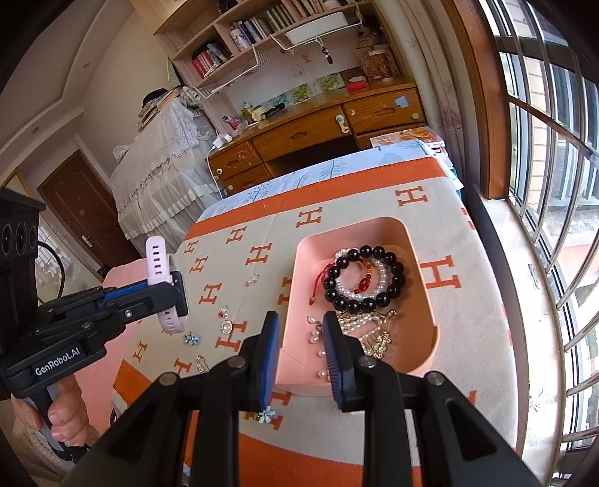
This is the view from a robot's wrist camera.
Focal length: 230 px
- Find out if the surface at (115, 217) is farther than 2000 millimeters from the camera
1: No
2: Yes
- 2
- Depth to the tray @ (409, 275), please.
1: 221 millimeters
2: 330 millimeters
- 1
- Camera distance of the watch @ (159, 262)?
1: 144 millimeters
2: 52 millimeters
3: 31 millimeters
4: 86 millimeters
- 1
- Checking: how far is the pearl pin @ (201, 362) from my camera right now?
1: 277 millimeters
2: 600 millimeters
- 1
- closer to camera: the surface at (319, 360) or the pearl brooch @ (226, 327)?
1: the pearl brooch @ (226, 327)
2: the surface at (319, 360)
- 2
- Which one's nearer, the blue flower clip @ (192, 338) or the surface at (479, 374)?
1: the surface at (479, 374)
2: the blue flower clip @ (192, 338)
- 1
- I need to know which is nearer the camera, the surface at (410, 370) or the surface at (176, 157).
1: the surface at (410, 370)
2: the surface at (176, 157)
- 1
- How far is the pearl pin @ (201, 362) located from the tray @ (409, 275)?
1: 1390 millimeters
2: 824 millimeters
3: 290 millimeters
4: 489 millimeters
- 3
